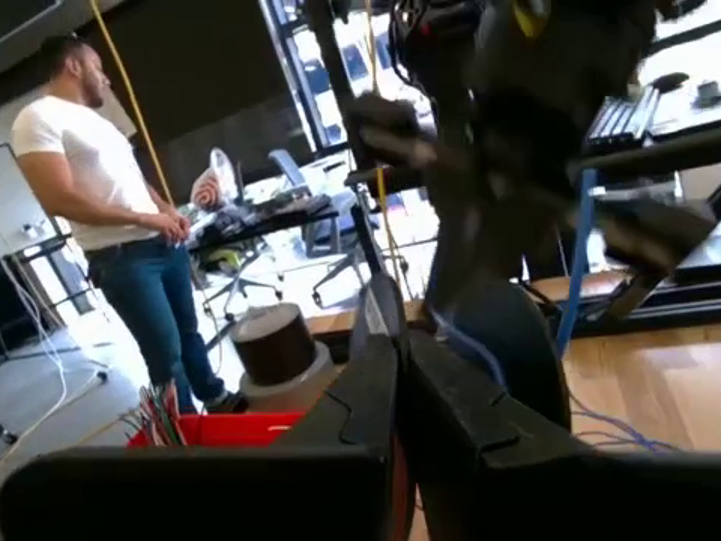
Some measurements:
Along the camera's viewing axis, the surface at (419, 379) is 8 centimeters out.
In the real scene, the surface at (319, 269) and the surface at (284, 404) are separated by 288 centimeters, point to point.
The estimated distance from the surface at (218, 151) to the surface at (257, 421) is 334 centimeters.
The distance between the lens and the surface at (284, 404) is 64 centimeters.
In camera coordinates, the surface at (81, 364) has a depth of 356 centimeters.
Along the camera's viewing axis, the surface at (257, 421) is 50 centimeters out.
